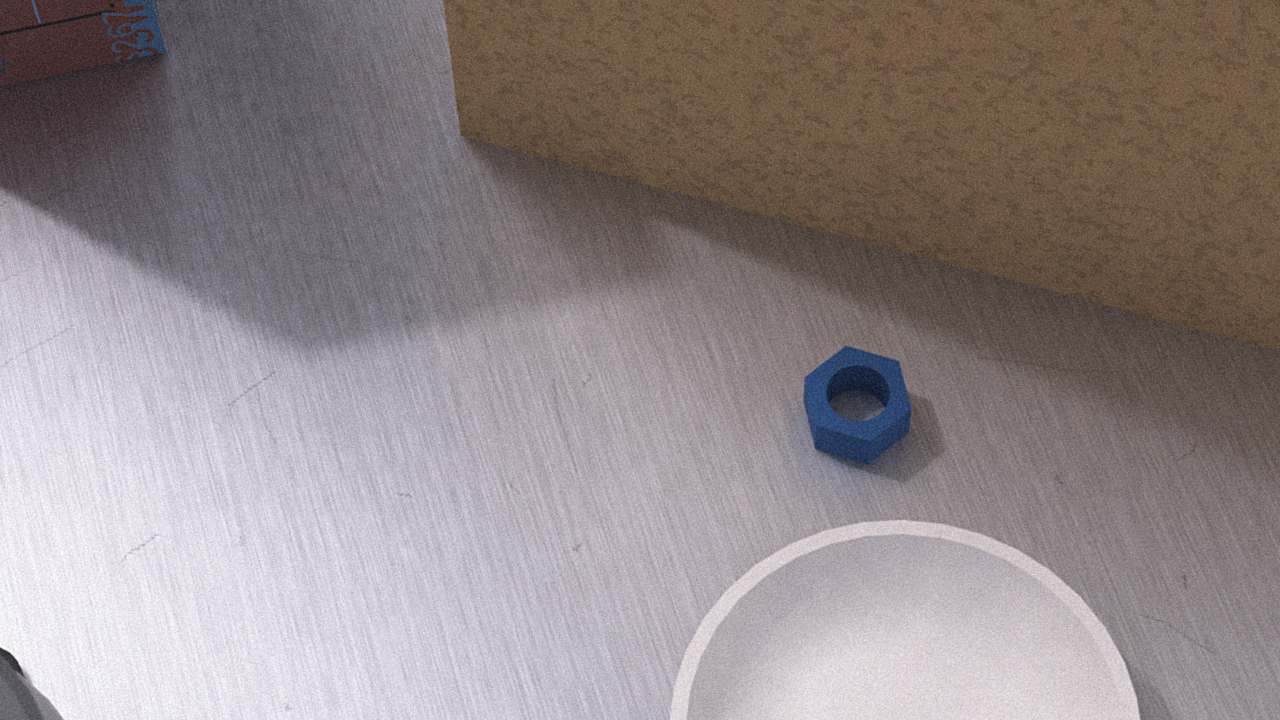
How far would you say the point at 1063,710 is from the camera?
559 millimetres

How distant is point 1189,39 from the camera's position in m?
0.529

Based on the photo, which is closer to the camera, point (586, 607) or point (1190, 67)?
point (1190, 67)

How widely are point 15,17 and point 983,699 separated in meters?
0.246

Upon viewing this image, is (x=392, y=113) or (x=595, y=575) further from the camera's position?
(x=392, y=113)

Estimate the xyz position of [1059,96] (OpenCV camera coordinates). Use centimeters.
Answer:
(7.8, -4.9, 55.6)

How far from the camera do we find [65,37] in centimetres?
63.4

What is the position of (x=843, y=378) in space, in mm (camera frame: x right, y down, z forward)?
(41, 4, 597)

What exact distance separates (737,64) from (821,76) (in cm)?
1.7

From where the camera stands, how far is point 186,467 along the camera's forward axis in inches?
23.49

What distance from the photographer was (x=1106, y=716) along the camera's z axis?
551 millimetres

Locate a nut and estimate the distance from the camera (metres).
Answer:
[864,378], 0.598 metres

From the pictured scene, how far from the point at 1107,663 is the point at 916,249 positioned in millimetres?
106

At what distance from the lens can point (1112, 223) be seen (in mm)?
586

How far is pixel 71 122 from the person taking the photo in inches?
25.16

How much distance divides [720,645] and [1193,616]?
9.4 cm

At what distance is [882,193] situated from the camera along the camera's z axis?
60.3 centimetres
